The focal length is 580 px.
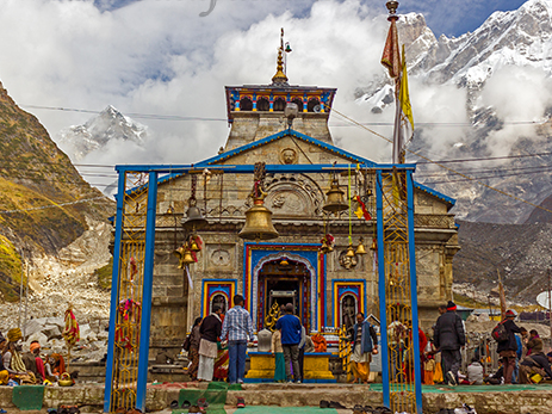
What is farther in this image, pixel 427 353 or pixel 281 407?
pixel 427 353

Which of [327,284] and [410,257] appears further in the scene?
[327,284]

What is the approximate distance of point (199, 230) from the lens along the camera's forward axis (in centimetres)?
2065

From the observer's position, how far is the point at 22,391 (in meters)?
9.50

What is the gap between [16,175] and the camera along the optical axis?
232 feet

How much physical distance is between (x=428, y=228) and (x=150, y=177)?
13710 mm

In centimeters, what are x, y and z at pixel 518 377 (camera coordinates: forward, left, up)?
(1344, -566, -399)

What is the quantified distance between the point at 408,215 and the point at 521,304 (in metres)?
67.3

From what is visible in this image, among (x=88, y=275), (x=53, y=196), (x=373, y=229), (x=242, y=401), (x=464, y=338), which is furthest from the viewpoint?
(x=53, y=196)

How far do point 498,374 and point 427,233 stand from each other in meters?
8.57

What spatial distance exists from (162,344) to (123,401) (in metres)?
11.2

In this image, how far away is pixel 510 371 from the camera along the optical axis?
12.9 m

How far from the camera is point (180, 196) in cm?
2148

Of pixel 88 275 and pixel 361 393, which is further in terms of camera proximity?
pixel 88 275

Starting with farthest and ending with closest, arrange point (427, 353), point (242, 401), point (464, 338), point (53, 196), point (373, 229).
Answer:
1. point (53, 196)
2. point (373, 229)
3. point (427, 353)
4. point (464, 338)
5. point (242, 401)

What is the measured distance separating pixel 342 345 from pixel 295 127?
707 inches

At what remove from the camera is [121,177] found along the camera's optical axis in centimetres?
984

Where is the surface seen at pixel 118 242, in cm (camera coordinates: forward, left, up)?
(973, 261, -59)

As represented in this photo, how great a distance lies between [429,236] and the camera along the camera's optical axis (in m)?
21.3

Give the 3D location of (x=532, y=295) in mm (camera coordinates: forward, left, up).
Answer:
(73725, -32969, -11346)

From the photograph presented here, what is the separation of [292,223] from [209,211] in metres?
2.98

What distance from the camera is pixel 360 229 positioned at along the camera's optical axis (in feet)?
68.1

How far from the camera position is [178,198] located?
21468mm
